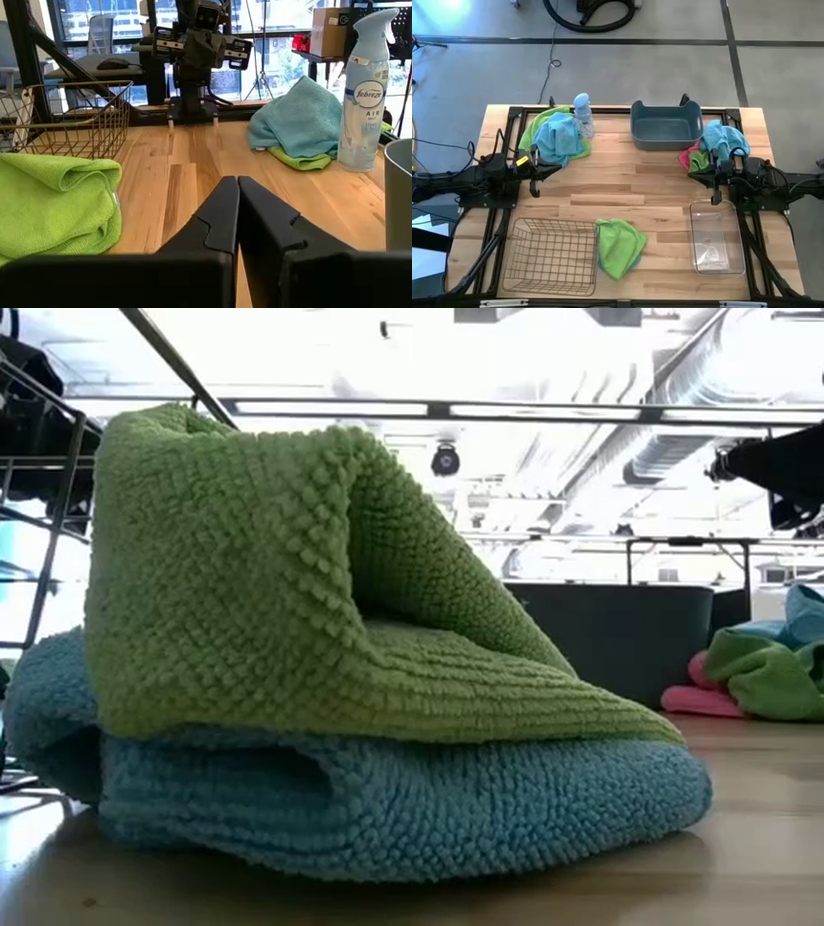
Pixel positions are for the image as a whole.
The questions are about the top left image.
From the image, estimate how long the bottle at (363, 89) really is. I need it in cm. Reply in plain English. Probably 23.8 cm.
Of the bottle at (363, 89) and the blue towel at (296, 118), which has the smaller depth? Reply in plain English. It looks like the bottle is nearer.
